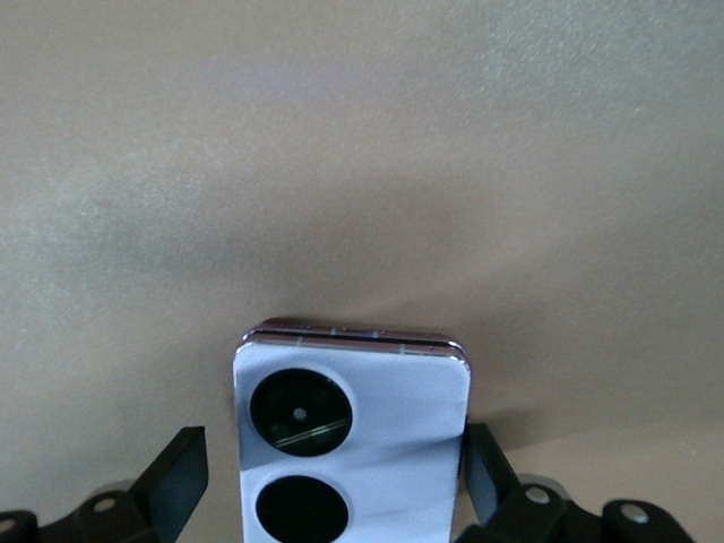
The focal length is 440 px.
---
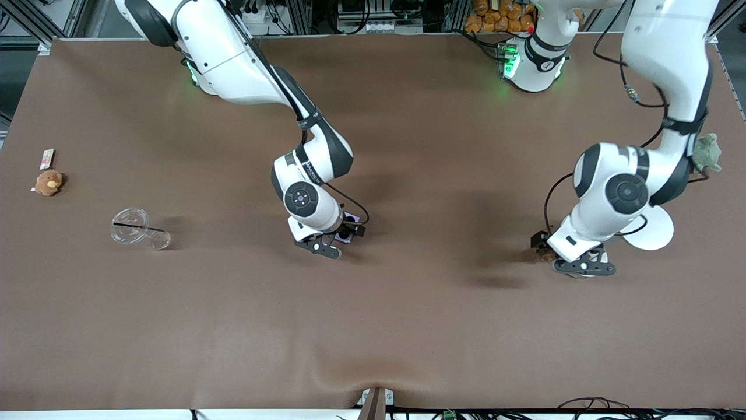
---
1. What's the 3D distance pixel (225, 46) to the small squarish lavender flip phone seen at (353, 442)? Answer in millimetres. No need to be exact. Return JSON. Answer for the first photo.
{"answer_mm": 125}
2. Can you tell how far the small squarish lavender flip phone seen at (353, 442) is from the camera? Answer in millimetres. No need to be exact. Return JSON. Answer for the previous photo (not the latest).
{"answer_mm": 140}
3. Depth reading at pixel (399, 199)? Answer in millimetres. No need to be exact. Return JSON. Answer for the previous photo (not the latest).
{"answer_mm": 133}
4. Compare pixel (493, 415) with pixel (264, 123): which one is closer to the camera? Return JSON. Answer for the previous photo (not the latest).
{"answer": "pixel (264, 123)"}
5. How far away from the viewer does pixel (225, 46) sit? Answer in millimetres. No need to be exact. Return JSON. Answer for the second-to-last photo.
{"answer_mm": 124}
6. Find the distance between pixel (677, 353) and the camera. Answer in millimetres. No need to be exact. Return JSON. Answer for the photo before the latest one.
{"answer_mm": 140}
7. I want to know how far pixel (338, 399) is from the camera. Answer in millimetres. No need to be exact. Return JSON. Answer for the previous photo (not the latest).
{"answer_mm": 135}
